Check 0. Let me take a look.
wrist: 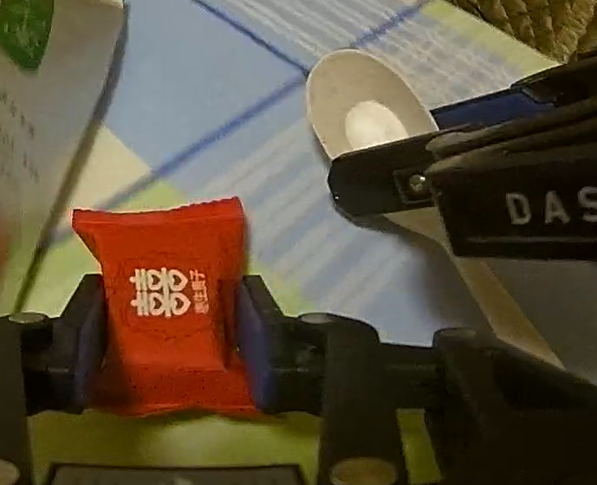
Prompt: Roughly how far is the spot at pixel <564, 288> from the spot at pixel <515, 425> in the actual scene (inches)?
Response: 5 inches

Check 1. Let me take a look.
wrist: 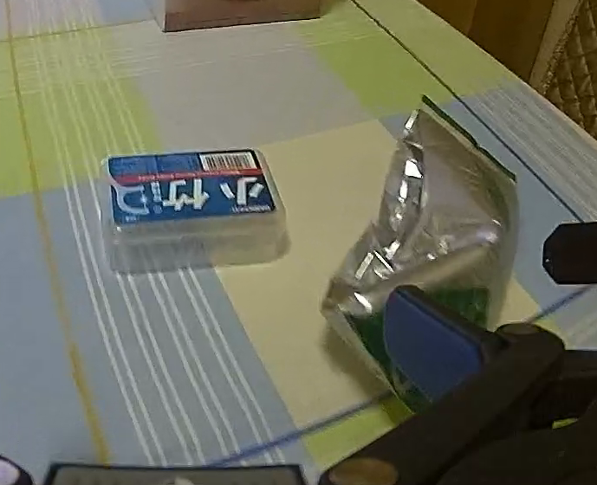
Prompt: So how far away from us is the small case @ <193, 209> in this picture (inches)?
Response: 11 inches

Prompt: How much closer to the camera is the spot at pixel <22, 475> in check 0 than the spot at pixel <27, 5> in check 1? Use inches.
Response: 16 inches

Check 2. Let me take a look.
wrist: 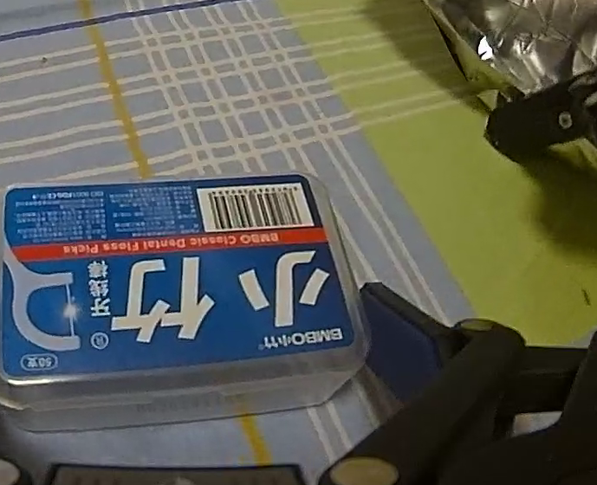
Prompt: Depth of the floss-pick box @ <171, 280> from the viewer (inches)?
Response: 5 inches

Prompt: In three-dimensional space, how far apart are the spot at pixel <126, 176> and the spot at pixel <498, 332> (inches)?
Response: 5 inches

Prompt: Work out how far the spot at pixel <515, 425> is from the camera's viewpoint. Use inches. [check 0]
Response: 3 inches

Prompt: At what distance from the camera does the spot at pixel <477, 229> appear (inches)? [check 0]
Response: 4 inches

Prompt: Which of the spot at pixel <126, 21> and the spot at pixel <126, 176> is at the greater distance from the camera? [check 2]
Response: the spot at pixel <126, 21>

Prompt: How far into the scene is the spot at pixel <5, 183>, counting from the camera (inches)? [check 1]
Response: 13 inches

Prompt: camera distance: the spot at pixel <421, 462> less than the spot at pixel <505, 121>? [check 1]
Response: yes

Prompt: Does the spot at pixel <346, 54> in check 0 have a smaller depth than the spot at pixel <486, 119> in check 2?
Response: yes

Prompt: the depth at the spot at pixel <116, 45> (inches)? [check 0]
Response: 9 inches

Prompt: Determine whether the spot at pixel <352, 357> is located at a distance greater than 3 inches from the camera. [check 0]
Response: yes

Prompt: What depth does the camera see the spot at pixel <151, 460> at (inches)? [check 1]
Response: 9 inches

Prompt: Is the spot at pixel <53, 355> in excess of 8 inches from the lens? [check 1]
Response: yes

